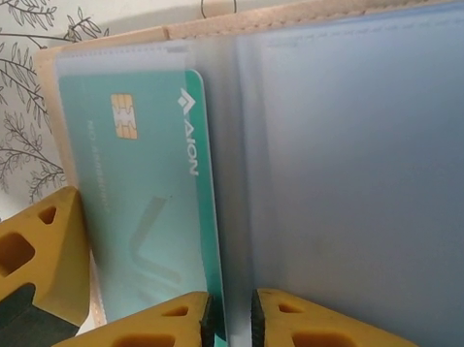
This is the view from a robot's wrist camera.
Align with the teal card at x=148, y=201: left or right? left
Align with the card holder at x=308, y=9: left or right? right
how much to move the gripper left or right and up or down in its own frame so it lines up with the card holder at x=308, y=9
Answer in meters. 0.014 m to the right, 0.067 m up
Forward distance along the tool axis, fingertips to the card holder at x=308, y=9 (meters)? 0.010 m
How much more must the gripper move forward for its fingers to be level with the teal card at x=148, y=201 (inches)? 0.7 in
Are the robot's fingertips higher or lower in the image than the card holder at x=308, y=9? lower
